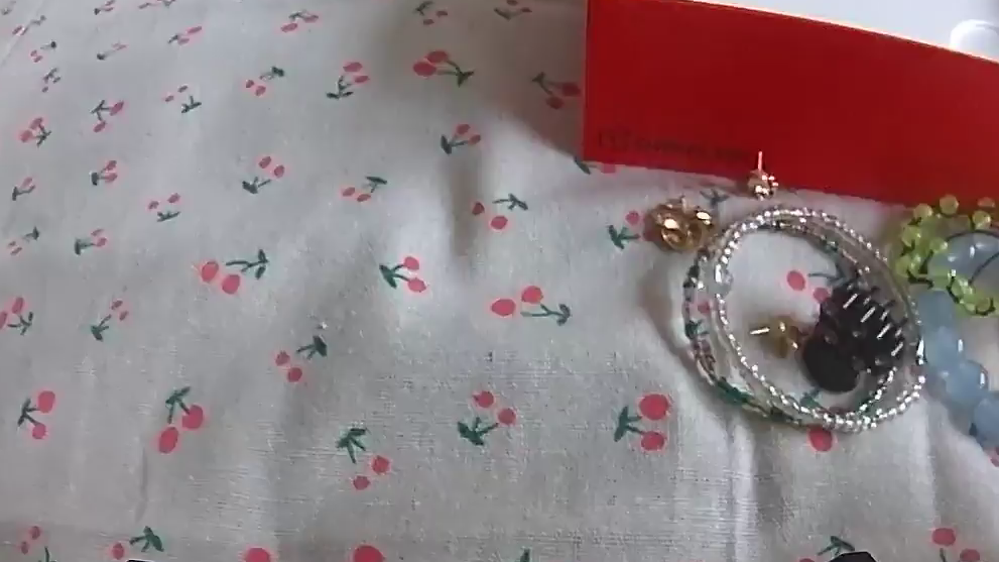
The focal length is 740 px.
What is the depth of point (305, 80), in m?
0.227
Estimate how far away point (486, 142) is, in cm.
20.9
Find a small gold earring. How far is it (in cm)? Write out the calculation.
Position in the image: (676, 222)
Endpoints: (646, 212), (708, 237)
Span in pixels = sqrt((708 - 646)^2 + (237 - 212)^2) = 67 px
Real span ≈ 1.8 cm
Distance from the camera = focal length * real span / span in pixels = 740 * 1.8 / 67 = 19.9 cm
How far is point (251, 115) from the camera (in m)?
0.222
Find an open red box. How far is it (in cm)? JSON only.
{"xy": [852, 129], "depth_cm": 17.8}
